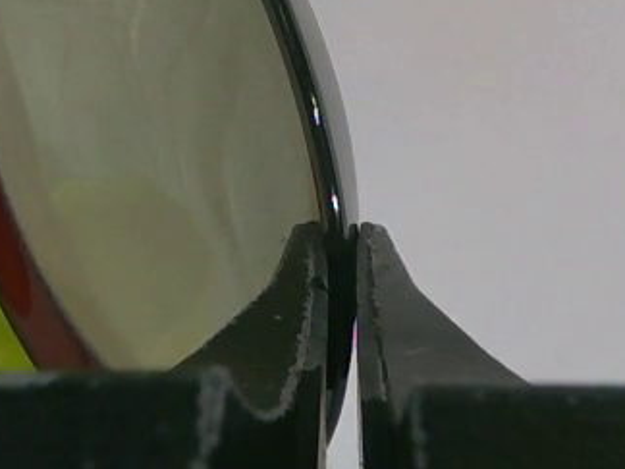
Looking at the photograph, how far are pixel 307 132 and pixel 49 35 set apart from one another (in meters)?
0.130

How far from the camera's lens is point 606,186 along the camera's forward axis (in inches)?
18.33

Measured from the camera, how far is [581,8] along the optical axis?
0.422 metres

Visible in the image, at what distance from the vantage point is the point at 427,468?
33 millimetres

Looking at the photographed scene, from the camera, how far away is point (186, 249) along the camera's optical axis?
219mm

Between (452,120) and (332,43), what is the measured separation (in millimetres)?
97

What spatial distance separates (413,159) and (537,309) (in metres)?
0.137

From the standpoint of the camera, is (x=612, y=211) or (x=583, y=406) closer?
(x=583, y=406)

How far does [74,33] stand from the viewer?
0.215 m

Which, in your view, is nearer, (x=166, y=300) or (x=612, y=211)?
(x=166, y=300)

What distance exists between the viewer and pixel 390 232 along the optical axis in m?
0.554

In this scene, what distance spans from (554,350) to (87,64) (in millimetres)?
422

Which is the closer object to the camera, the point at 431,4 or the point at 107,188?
the point at 107,188

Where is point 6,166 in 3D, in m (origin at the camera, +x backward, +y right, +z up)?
(-0.266, -0.106, 0.024)

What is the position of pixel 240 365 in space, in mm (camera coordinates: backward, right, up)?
(-84, -8, -14)

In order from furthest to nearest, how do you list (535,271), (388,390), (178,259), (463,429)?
(535,271) > (178,259) > (388,390) > (463,429)

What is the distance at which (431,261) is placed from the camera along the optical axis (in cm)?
55.2

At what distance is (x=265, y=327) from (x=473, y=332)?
0.491m

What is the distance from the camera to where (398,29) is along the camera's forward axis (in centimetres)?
47.9

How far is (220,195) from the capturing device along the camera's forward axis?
0.650ft

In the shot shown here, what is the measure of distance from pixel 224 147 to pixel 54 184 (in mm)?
90

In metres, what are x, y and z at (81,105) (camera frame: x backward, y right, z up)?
(-0.227, -0.069, 0.039)

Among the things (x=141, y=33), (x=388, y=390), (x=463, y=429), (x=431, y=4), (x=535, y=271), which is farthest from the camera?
(x=535, y=271)
